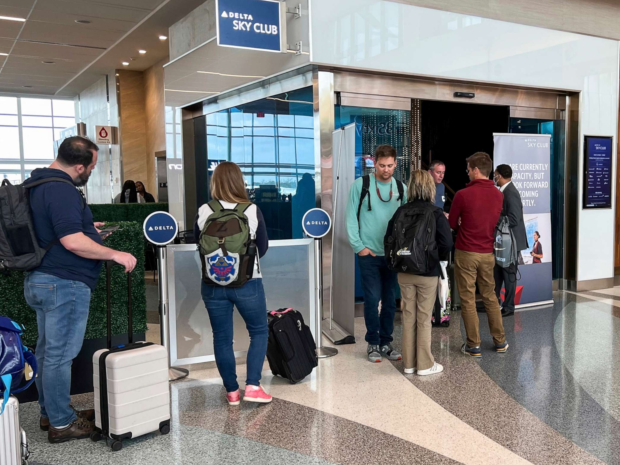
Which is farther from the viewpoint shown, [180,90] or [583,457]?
[180,90]

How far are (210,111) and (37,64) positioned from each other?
8121 millimetres

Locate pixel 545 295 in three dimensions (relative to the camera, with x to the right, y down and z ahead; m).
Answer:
(2.75, 0.73, 6.51)

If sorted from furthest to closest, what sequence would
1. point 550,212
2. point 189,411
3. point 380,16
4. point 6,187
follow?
point 550,212
point 380,16
point 189,411
point 6,187

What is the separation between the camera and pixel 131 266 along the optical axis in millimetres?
3003

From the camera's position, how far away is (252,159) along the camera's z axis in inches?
259

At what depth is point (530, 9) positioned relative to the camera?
6723mm

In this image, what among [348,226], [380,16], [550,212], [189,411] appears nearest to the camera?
[189,411]

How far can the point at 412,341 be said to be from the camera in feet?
13.6

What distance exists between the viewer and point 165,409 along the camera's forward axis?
10.5 ft

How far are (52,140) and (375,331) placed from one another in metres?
18.4

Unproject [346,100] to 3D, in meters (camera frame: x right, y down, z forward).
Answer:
(0.38, -1.35, 5.81)

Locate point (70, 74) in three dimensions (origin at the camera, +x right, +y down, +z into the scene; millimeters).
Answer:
(-6052, -4009, 14684)

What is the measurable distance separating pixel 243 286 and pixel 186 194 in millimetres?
4833

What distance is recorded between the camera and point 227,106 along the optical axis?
6.97m

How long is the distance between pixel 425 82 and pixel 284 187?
194 centimetres

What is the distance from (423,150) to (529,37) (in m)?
1.80

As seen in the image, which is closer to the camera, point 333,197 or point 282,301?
point 282,301

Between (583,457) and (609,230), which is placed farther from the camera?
(609,230)

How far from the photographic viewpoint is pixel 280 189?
20.6 feet

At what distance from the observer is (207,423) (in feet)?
11.1

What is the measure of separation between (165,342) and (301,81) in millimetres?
2947

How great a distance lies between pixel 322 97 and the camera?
564cm
